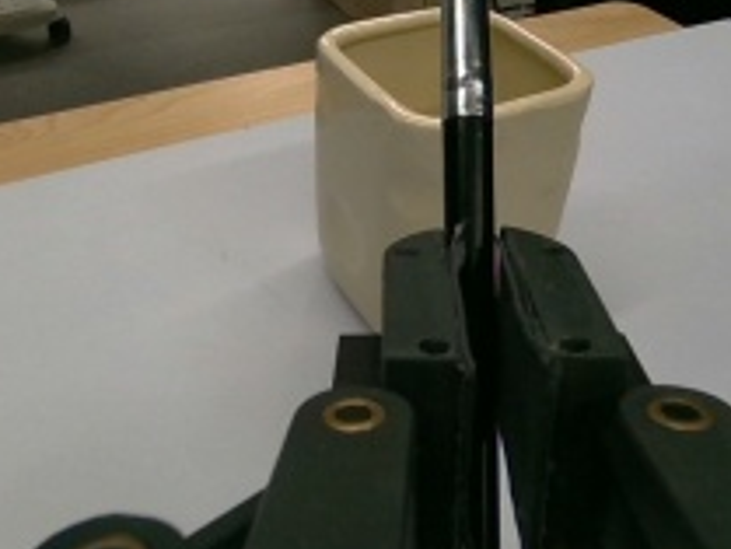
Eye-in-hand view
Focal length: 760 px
Which one is closer up, the point at [683, 36] or the cup @ [393, 187]? Tell me briefly. The cup @ [393, 187], I think.
Which is further off, the point at [533, 536] or the point at [729, 134]? Tell me briefly. The point at [729, 134] sits farther back.
What's the difference between how far the point at [222, 57] is and how far the point at [606, 484] is from the camera? Tell me briefly. Roughly 172.2 centimeters.
Could you figure out which of the point at [522, 225] and the brush @ [459, 26] is farther away? Tell me briefly. I'd go with the point at [522, 225].
the depth at the point at [117, 494]? Tell me briefly. Its depth is about 25.5 centimeters.
